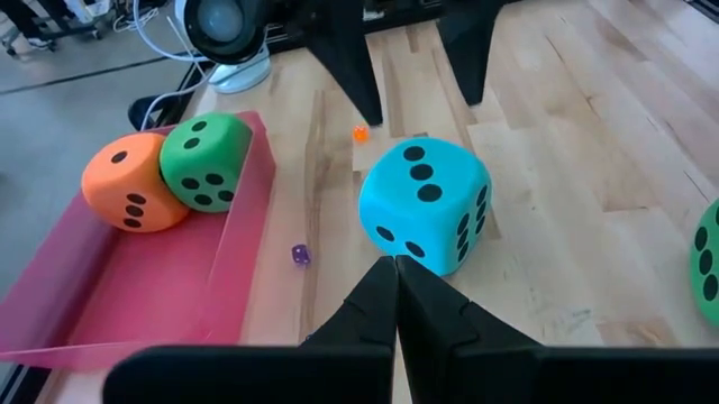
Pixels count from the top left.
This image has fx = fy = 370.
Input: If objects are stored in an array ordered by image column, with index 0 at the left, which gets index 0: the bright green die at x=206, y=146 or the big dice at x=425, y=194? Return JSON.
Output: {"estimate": "the bright green die"}
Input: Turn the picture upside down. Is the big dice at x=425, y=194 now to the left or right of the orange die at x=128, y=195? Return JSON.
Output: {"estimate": "left"}
